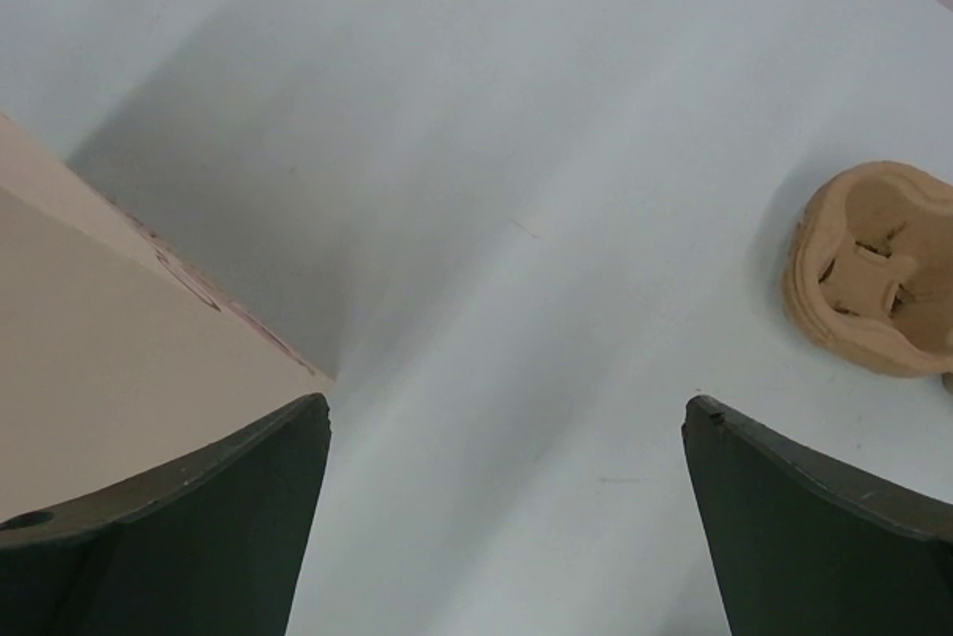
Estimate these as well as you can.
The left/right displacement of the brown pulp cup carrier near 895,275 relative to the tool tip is 22.7 cm to the right.
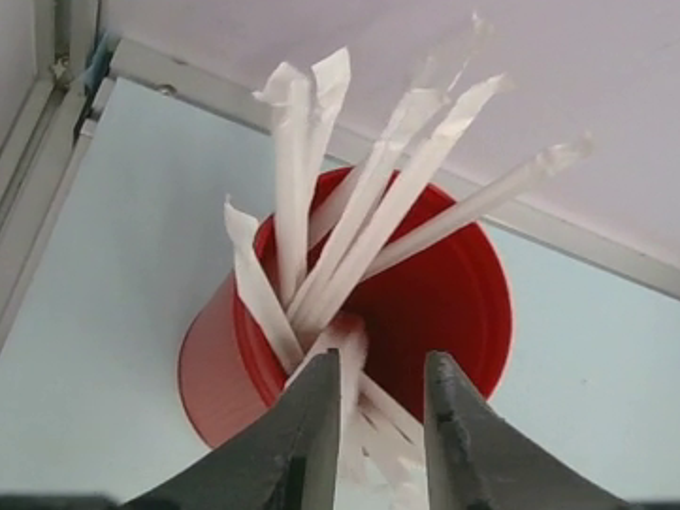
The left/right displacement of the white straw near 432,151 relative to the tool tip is 1.8 cm to the right.
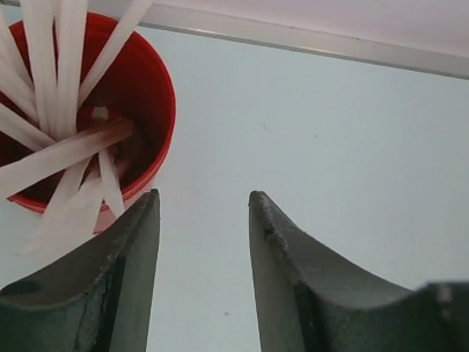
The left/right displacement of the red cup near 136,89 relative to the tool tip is 4.5 cm to the left.
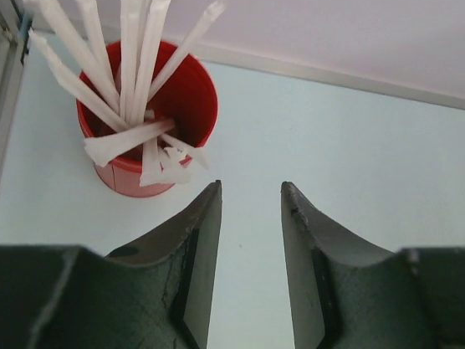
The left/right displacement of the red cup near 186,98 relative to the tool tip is 6.4 cm to the left.
